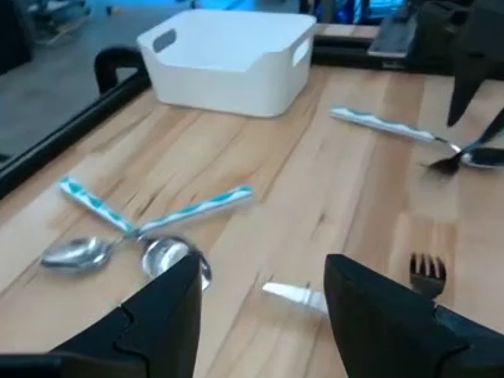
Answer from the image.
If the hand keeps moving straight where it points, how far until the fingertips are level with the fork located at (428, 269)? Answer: 15.0 cm.
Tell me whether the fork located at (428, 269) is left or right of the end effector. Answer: Right.
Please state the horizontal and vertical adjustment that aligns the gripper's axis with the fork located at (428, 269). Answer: 12.8 cm right, 8.3 cm down.
